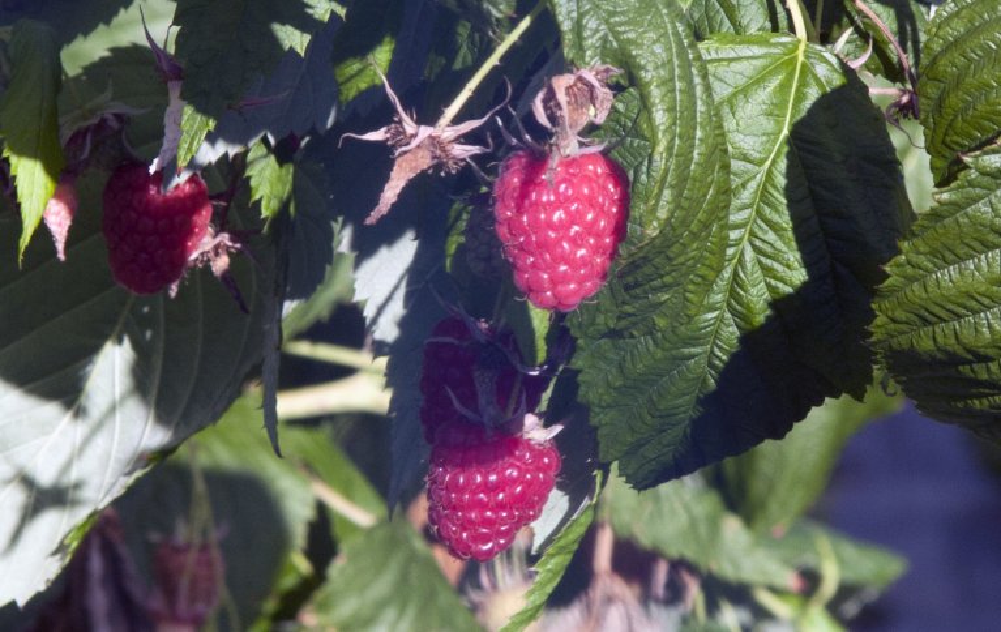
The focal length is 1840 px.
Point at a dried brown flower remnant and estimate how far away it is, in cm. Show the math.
Position in the image: (418, 150)
Opposite edges: (366, 218), (505, 99)
Span in pixels = sqrt((505 - 366)^2 + (218 - 99)^2) = 183 px
Physical span ≈ 2.7 cm
Depth = focal length * physical span / span in pixels = 1840 * 2.7 / 183 = 27.1 cm
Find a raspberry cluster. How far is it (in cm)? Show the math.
Position in the image: (483, 440)
Opposite edges: (470, 323), (493, 555)
Span in pixels = sqrt((493 - 470)^2 + (555 - 323)^2) = 233 px
Physical span ≈ 3.7 cm
Depth = focal length * physical span / span in pixels = 1840 * 3.7 / 233 = 29.2 cm
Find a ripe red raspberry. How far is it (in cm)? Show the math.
Position in the image: (560, 223)
Opposite edges: (556, 308), (564, 158)
Span in pixels = sqrt((564 - 556)^2 + (308 - 158)^2) = 150 px
Physical span ≈ 2.2 cm
Depth = focal length * physical span / span in pixels = 1840 * 2.2 / 150 = 27.0 cm
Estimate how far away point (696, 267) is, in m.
0.266
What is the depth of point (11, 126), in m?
0.270
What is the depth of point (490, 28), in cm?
27.6
